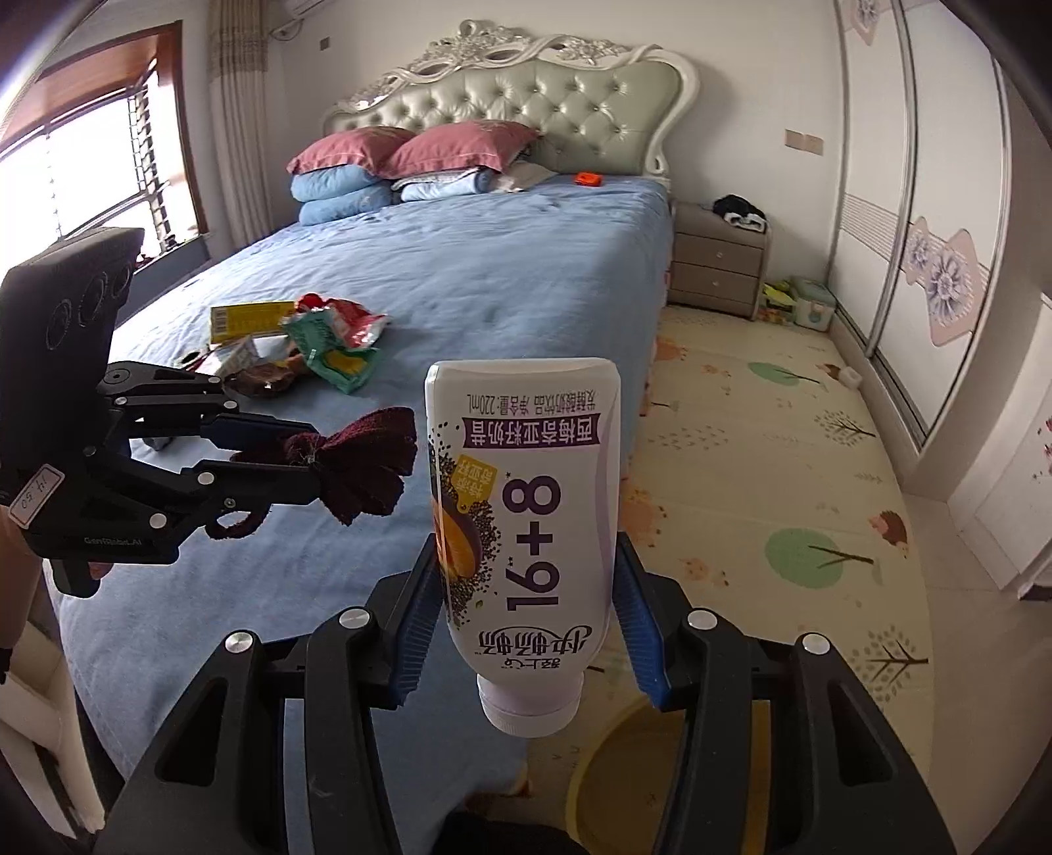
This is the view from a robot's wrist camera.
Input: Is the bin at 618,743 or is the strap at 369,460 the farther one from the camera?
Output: The bin is further away.
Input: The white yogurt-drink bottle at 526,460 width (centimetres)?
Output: It's about 4.7 centimetres across.
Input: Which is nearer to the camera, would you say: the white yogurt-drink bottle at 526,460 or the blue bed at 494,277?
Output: The white yogurt-drink bottle is closer.
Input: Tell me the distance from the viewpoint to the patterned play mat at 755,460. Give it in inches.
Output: I'd estimate 36.5 inches.
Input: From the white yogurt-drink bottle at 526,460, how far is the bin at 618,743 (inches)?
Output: They're about 24.2 inches apart.
